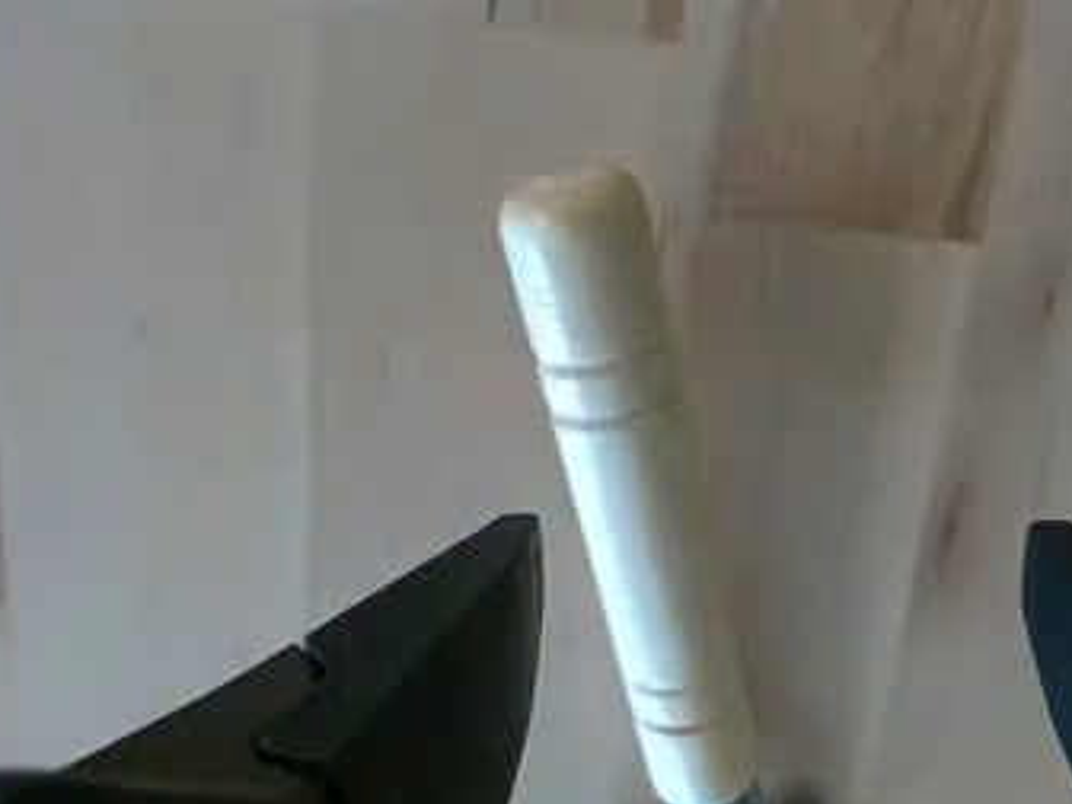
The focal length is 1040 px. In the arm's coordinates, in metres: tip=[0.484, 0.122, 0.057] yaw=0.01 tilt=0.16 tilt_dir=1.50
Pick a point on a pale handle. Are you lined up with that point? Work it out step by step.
Pale handle: pixel (620, 521)
Going straight down, the gripper lands at: (759, 484)
Gap right in the image: about -0.018 m
Gap up in the image: about 0.002 m
Image right, in the arm's axes = (cos(yaw), sin(yaw)) = (cos(0.01), sin(0.01)) = (1.000, 0.010)
Image up, in the arm's axes = (-sin(yaw), cos(yaw)) = (-0.010, 1.000)
Move = gap right * image right + gap up * image up = -0.018 * (1.000, 0.010) + 0.002 * (-0.010, 1.000) = (-0.018, 0.002) m
Goal = tip + move = (0.484, 0.122) + (-0.018, 0.002) = (0.466, 0.124) m
Distance to move = sqrt((-0.018)^2 + 0.002^2) = 0.018 m
Lined up (within 0.02 m)? 0.018 < 0.02, so yes
